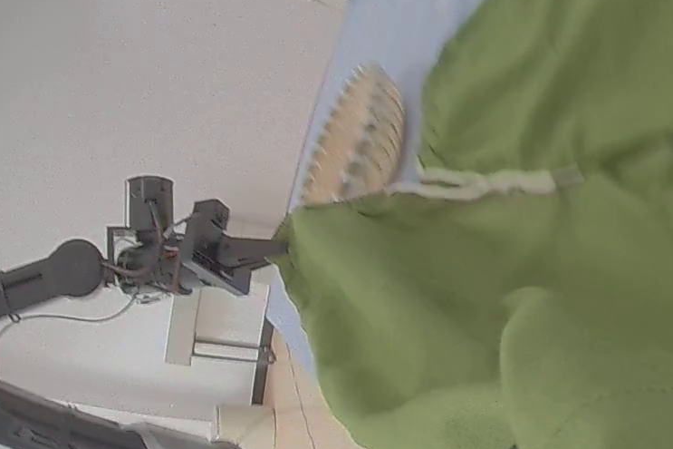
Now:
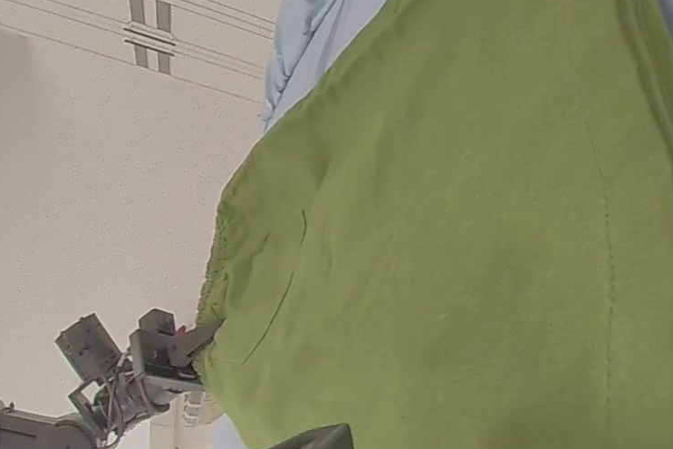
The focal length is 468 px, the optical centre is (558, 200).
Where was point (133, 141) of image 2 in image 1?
[184, 25]
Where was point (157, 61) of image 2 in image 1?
out of view
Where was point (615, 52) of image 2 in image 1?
out of view
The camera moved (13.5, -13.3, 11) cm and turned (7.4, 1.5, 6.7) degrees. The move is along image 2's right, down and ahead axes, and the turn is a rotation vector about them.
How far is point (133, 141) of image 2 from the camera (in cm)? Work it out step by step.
Same point in image 1: (184, 25)
Lens distortion: too large to triangulate
Depth ~ 222.3 cm
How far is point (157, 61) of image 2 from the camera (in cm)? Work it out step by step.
Same point in image 1: out of view, so can't triangulate
Depth ~ 177.2 cm
